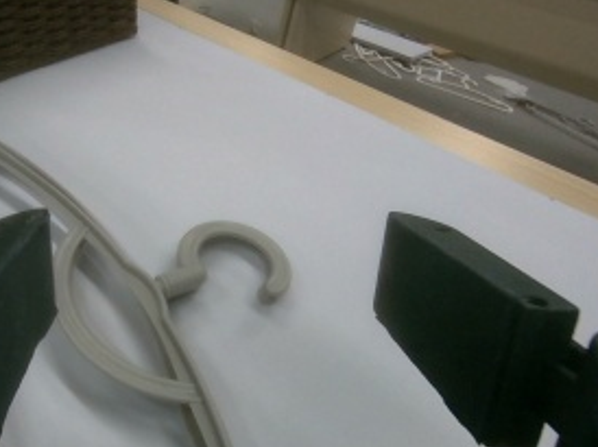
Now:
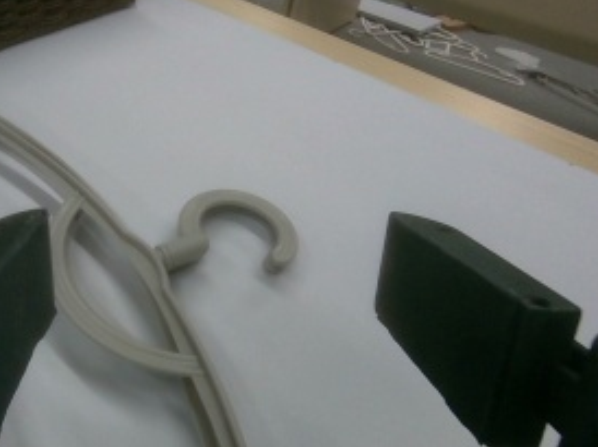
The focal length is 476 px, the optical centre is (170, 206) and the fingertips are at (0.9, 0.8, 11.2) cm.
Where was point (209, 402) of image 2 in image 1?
[207, 429]
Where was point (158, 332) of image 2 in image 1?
[157, 360]
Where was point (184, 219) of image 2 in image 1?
[183, 249]
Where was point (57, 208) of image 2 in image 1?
[62, 236]
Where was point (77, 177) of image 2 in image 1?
[81, 207]
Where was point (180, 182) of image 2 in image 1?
[178, 213]
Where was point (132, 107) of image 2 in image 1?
[133, 138]
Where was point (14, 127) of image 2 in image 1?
[19, 156]
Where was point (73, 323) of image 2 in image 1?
[76, 350]
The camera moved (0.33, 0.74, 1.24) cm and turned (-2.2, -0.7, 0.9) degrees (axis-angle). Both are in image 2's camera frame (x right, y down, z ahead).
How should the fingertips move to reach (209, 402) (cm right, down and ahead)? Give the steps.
Match in image 1: (207, 429)
Lens distortion: small
Without the rotation = (207, 429) rotated by (2.2, 0.7, -0.9) degrees = (215, 407)
Shift in x = 215 - 209 = 6 px, too small to triangulate
Depth by eye ≈ 19.1 cm
Right of the camera = (x - centre x) · depth / focal length = (209 - 170) · 19.1 / 476 = 1.6 cm
Down from the camera = (y - centre y) · depth / focal length = (402 - 206) · 19.1 / 476 = 7.9 cm
From the fingertips = (right, down, depth) - fingertips = (1.6, 7.9, 19.1) - (0.9, 0.8, 11.2) = (0.7, 7.1, 7.9) cm
Between the fingers? no
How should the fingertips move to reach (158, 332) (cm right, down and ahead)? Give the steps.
Match in image 1: (157, 360)
Lens distortion: small
Without the rotation = (157, 360) rotated by (2.2, 0.7, -0.9) degrees = (165, 340)
Shift in y = 340 - 332 = 8 px, too small to triangulate
Depth by eye ≈ 22.2 cm
Right of the camera = (x - centre x) · depth / focal length = (158 - 170) · 22.2 / 476 = -0.6 cm
Down from the camera = (y - centre y) · depth / focal length = (332 - 206) · 22.2 / 476 = 5.9 cm
From the fingertips = (right, down, depth) - fingertips = (-0.6, 5.9, 22.2) - (0.9, 0.8, 11.2) = (-1.5, 5.1, 11.0) cm
Between the fingers? no
